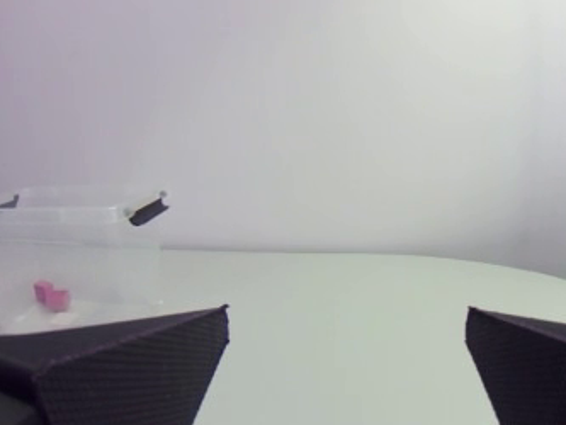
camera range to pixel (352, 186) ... 76.2 centimetres
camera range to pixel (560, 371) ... 5.2 centimetres
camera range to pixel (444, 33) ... 66.9 centimetres
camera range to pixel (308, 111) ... 73.2 centimetres
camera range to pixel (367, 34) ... 68.6 centimetres
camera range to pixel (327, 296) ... 57.5 centimetres
